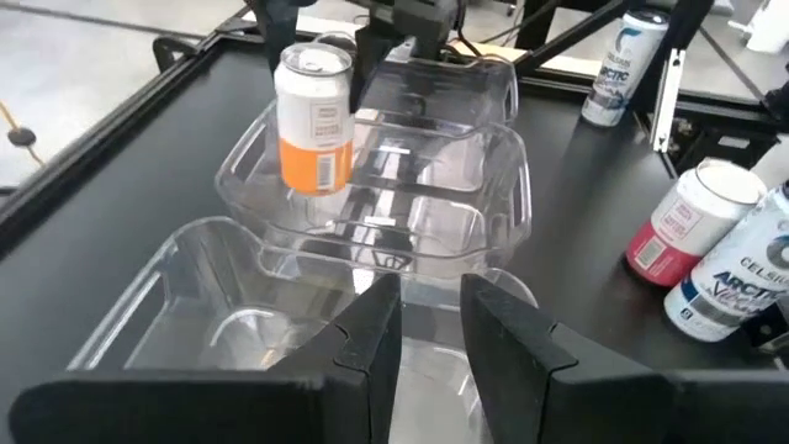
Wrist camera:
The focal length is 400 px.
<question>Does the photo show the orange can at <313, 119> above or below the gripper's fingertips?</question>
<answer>above</answer>
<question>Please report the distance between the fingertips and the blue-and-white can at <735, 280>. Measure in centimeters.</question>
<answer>33.9 cm</answer>
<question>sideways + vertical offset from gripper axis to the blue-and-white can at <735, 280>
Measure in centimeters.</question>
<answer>right: 26.3 cm / down: 9.5 cm</answer>
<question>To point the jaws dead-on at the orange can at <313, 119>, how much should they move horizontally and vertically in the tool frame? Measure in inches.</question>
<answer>left: 3.0 in / up: 1.1 in</answer>
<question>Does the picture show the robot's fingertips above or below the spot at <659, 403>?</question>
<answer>above</answer>
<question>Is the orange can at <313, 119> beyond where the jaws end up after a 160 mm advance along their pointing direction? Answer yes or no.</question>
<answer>yes</answer>
